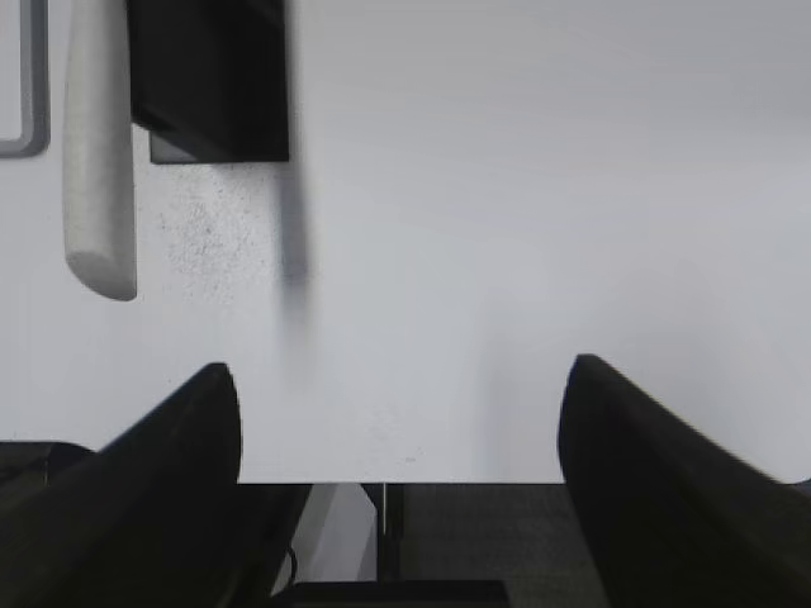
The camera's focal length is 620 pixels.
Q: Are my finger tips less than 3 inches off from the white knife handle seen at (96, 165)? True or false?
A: false
